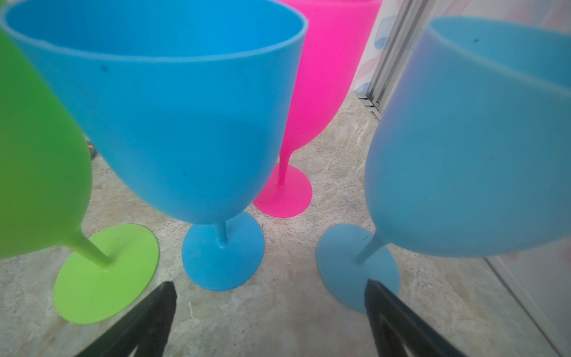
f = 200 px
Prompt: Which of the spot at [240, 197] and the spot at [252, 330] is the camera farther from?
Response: the spot at [252, 330]

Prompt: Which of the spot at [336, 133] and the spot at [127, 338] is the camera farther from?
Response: the spot at [336, 133]

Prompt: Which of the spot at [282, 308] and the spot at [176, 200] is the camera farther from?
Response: the spot at [282, 308]

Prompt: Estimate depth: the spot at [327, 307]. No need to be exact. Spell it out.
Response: sixteen centimetres

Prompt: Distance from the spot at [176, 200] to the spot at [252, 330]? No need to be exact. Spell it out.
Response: thirteen centimetres

